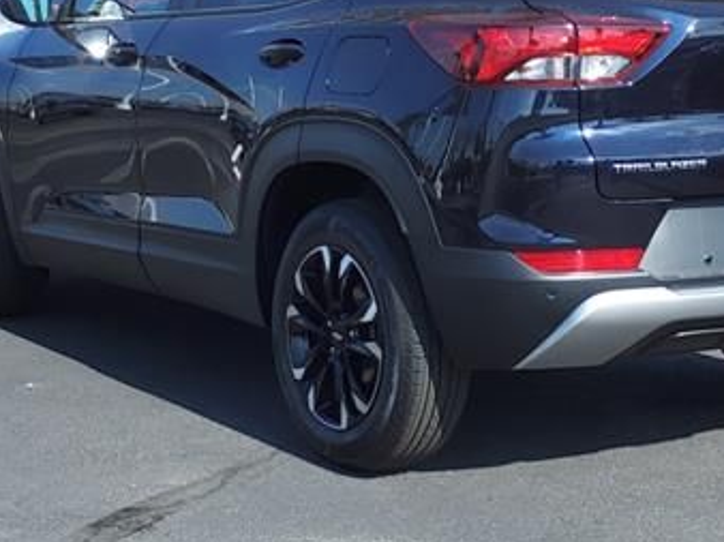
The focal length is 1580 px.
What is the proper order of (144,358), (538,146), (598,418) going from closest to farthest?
(538,146)
(598,418)
(144,358)

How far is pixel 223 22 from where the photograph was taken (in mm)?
5420

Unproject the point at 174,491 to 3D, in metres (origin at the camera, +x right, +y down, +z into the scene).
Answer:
(-0.58, 0.69, 5.02)

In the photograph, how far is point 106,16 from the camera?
6.17m

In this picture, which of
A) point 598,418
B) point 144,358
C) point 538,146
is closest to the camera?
point 538,146

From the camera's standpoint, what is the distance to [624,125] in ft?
14.0

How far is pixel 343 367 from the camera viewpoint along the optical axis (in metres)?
4.97

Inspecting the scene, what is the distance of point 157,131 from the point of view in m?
5.71

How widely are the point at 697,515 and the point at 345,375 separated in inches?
45.7

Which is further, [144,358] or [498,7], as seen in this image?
[144,358]

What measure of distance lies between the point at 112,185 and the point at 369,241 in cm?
167

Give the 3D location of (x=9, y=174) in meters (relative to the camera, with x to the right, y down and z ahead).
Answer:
(-1.50, -0.41, 6.82)

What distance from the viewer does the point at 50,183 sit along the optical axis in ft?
21.3

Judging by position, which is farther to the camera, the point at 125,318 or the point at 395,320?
the point at 125,318

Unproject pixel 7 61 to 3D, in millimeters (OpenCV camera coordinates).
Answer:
(-1518, -901, 6811)

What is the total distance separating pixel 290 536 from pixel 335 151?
1139 mm

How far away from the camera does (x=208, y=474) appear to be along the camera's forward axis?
203 inches

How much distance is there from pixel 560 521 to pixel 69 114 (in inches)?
110

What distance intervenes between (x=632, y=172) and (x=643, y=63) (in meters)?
0.31

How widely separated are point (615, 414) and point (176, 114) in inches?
73.9

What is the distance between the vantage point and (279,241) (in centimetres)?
531

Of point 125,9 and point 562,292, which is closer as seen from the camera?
point 562,292

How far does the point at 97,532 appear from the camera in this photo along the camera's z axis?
469 centimetres
